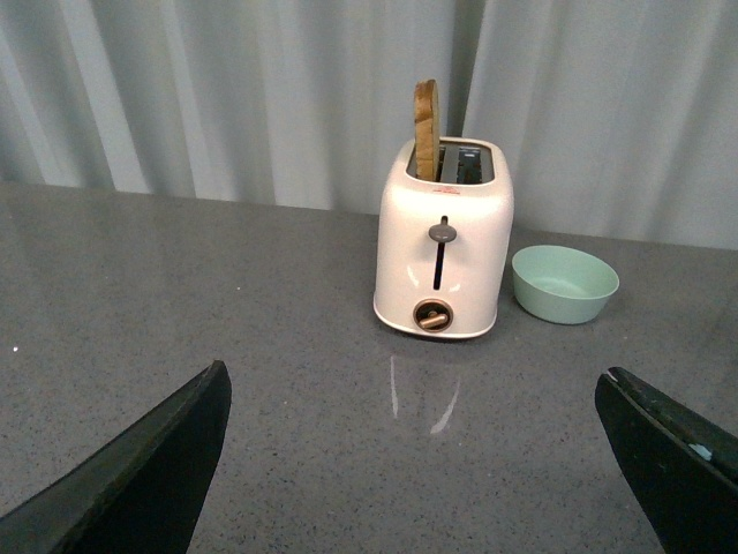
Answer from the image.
(1) Would the gripper have to move left or right to meet the toaster?
Solution: Right.
(2) How far does the TCP still need to travel forward to reach the level of the toaster?
Solution: 28.2 cm.
